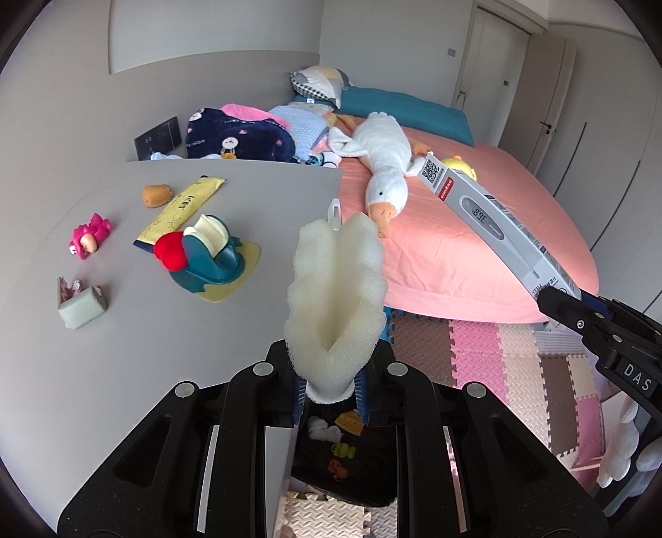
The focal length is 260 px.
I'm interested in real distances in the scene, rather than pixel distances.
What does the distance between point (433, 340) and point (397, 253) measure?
461 millimetres

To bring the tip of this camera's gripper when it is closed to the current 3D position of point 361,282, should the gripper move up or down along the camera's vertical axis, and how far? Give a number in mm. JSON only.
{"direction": "up", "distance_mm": 29}

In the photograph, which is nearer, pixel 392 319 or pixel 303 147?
pixel 303 147

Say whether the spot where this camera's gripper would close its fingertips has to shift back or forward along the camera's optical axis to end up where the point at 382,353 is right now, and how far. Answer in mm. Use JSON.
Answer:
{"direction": "back", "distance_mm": 40}

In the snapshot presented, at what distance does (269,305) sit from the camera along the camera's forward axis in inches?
8.36

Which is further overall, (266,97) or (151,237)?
(266,97)

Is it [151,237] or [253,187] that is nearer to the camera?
[151,237]

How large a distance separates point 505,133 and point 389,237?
313.3cm

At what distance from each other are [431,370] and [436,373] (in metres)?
0.026

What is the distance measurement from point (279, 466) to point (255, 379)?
110 mm

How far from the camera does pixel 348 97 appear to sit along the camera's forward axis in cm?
156.8

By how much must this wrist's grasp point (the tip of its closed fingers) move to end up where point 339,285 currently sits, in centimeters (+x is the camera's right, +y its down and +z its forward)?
(0.3, -2.7, -3.9)

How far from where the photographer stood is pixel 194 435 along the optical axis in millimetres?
54

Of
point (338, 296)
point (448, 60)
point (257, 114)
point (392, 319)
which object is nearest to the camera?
point (338, 296)

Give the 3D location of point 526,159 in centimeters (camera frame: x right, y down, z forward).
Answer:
(214.0, -116.1, 205.9)

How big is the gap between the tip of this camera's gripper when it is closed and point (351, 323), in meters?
0.057

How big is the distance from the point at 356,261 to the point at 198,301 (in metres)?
0.172

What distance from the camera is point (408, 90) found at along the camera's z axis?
229.5 cm

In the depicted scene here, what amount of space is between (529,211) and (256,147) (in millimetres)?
1303

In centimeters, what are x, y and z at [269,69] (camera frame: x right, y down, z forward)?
(-33.6, -103.2, 103.9)

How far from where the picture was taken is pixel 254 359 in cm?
17.8

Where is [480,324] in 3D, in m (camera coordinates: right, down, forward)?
(0.728, 0.297, 1.089)

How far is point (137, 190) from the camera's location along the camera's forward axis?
321 mm

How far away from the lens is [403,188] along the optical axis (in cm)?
77.5

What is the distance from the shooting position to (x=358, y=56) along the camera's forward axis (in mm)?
2063

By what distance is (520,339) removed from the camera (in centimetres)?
103.3

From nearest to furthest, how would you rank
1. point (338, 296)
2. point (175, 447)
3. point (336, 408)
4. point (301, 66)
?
1. point (175, 447)
2. point (338, 296)
3. point (336, 408)
4. point (301, 66)
